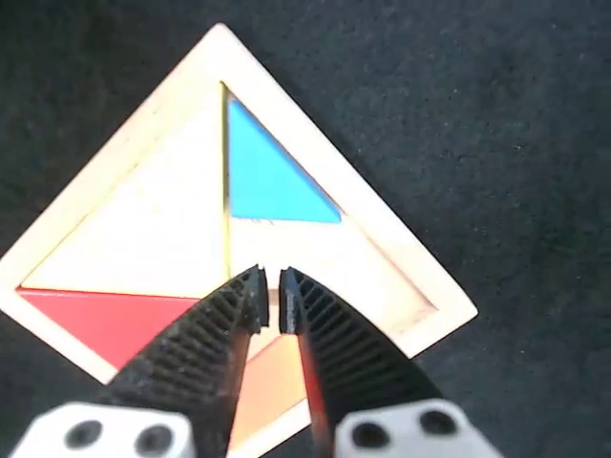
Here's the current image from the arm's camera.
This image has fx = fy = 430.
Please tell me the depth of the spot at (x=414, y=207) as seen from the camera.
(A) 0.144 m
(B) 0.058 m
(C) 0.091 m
A
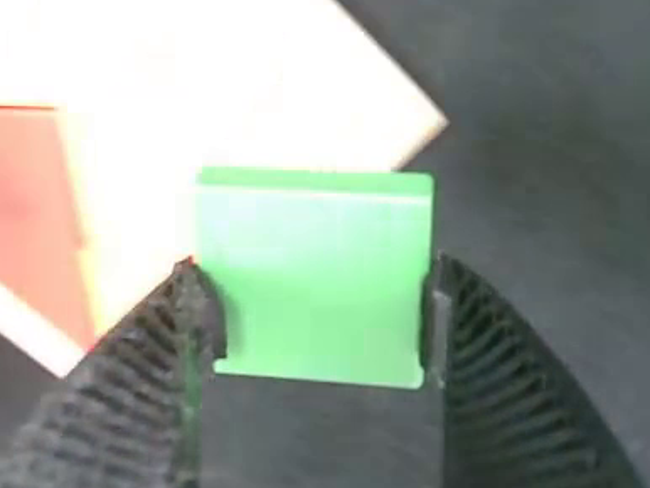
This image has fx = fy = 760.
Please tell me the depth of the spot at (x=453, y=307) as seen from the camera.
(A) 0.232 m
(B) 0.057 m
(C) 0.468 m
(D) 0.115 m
D
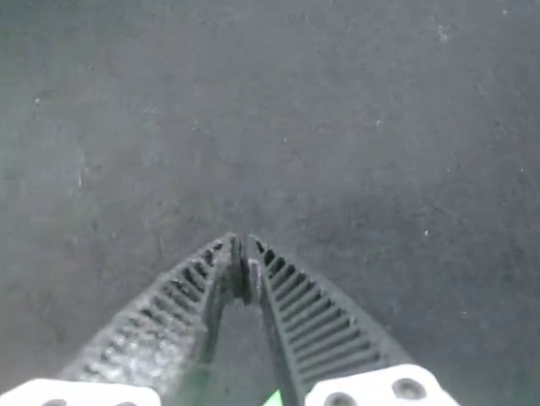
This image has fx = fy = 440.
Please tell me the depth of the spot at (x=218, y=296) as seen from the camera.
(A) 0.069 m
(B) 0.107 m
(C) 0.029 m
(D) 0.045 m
B
